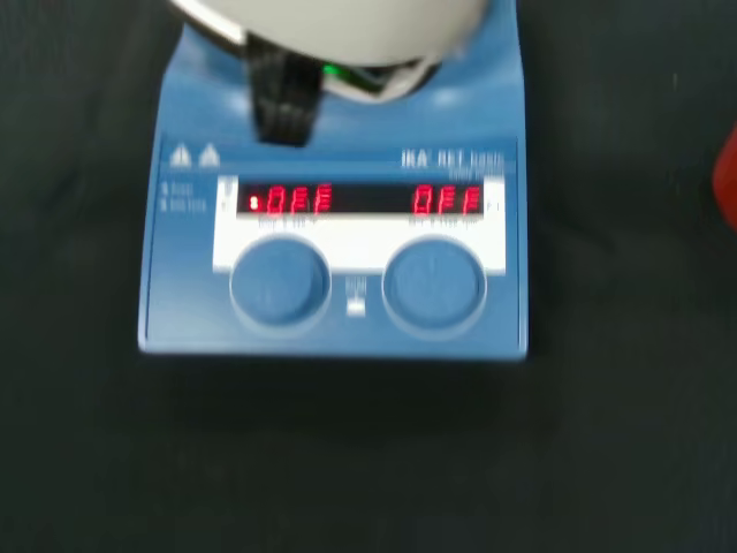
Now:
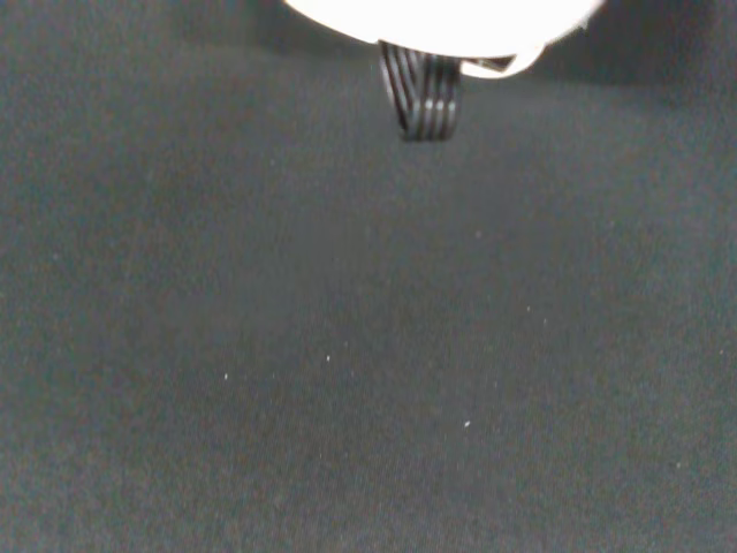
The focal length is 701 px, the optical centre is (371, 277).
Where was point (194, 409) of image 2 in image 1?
out of view
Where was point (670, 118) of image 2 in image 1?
[471, 456]
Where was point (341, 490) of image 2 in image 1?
out of view
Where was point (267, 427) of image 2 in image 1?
out of view
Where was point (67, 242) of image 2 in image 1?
out of view
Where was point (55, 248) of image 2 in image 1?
out of view
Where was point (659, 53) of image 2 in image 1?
[458, 405]
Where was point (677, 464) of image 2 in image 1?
out of view
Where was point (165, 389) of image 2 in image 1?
out of view
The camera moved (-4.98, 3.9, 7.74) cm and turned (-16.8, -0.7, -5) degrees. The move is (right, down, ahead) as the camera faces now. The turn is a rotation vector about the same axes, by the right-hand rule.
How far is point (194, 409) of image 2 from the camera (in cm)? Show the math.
In image 1: out of view, so can't triangulate
Depth by eye: about 19.8 cm
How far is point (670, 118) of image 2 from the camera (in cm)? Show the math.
In image 1: (471, 456)
Lens distortion: small
Corrected for the turn = (471, 456) rotated by (16.8, 0.7, 5) degrees = (470, 255)
Shift in x = 470 - 670 = -200 px
Pixels from centre = 470 - 371 = 99 px
Depth = (focal length * move right - pixels from centre * move ahead) / shift = (701 * (-4.98) - 99 * 7.74) / (-200) = (-3490.98 - 766.26) / (-200) = -4257.24 / (-200) = 21.3 cm
